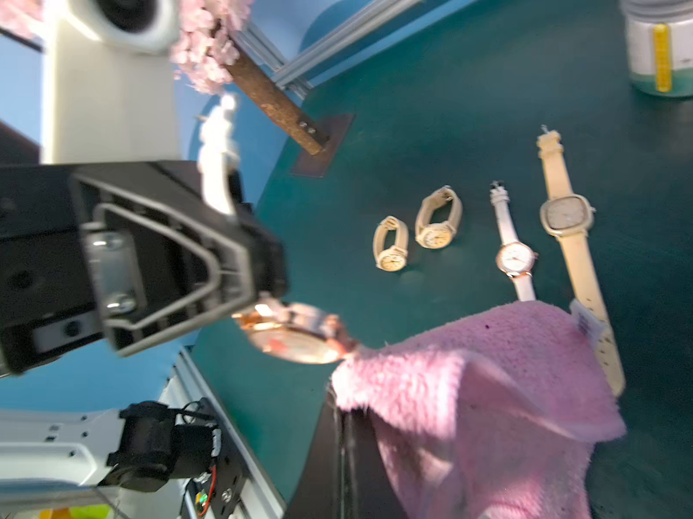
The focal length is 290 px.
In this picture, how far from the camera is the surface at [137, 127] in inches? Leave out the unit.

4.5

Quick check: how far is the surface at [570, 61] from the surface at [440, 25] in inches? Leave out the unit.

11.2

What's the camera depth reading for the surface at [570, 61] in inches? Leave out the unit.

12.7

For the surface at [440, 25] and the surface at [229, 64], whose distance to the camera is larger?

surface at [440, 25]

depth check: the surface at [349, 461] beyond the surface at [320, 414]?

Nope

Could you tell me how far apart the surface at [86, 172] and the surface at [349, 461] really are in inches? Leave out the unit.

4.8

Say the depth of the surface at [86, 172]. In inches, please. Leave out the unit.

3.9

